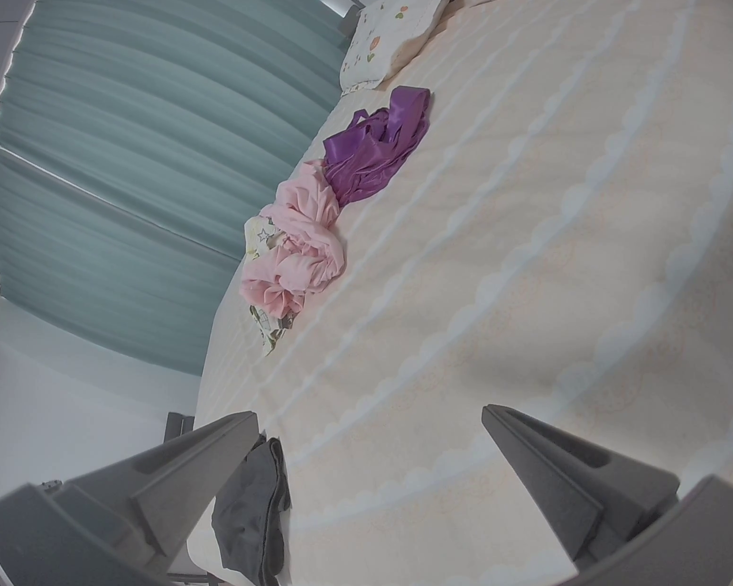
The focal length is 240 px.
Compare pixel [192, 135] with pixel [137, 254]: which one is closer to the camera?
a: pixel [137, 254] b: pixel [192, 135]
b
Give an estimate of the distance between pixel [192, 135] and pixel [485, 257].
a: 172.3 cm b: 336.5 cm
a
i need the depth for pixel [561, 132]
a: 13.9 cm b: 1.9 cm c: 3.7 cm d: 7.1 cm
a
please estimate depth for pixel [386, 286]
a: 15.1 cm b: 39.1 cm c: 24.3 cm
c
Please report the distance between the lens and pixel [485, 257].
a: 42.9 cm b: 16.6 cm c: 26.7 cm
b
